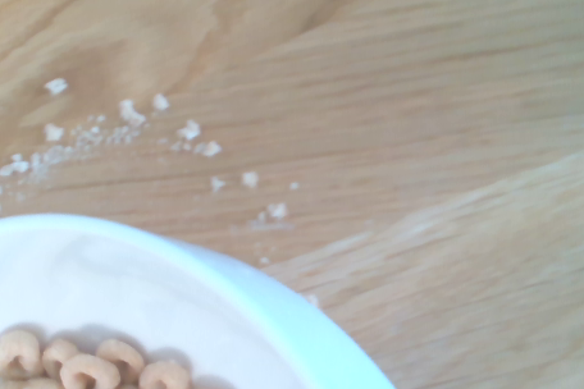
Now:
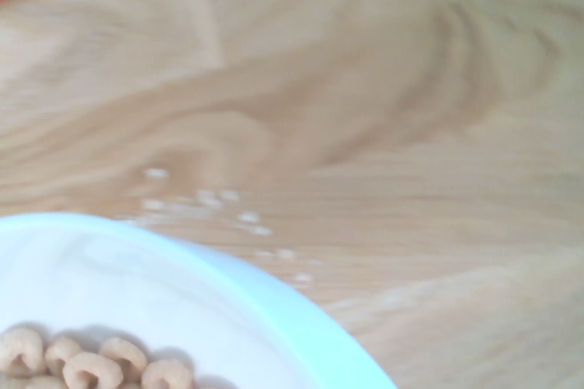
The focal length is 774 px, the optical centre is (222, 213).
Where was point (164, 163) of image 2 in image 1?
[68, 70]
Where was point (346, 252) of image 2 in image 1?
[341, 165]
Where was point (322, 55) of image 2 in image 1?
out of view
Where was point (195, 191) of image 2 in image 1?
[116, 104]
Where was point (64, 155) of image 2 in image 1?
out of view
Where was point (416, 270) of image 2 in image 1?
[453, 178]
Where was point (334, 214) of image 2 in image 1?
[318, 108]
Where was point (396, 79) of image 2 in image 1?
out of view
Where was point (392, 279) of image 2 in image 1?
[416, 197]
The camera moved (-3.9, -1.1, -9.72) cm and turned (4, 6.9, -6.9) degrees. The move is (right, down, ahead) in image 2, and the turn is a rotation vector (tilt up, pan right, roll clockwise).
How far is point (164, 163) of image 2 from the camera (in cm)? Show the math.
Same point in image 1: (68, 70)
Lens distortion: small
With the camera's turn undone = (68, 70) rotated by (-4, -6.9, 6.9) degrees = (-14, 98)
Shift in x = -14 - 164 = -178 px
Pixels from centre = -14 - 222 = -236 px
Depth = (focal length * move right - pixels from centre * move ahead) / shift = (774 * (-3.9) - (-236) * (-9.72)) / (-178) = (-3018.6 - 2293.92) / (-178) = -5312.52 / (-178) = 29.8 cm
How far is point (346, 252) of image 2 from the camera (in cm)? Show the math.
Same point in image 1: (341, 165)
Lens distortion: small
With the camera's turn undone = (341, 165) rotated by (-4, -6.9, 6.9) degrees = (249, 228)
Shift in x = 249 - 346 = -97 px
Pixels from centre = 249 - 222 = 27 px
Depth = (focal length * move right - pixels from centre * move ahead) / shift = (774 * (-3.9) - 27 * (-9.72)) / (-97) = (-3018.6 - (-262.44)) / (-97) = -2756.16 / (-97) = 28.4 cm
